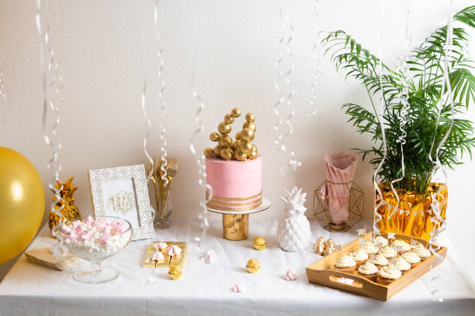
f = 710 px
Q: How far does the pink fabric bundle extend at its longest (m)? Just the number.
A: 0.22
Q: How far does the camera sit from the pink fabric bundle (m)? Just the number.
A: 2.28
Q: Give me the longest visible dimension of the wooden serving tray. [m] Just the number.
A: 0.37
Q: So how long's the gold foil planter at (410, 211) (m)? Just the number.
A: 0.21
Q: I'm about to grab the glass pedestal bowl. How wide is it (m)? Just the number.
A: 0.19
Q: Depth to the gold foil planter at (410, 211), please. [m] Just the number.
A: 2.17
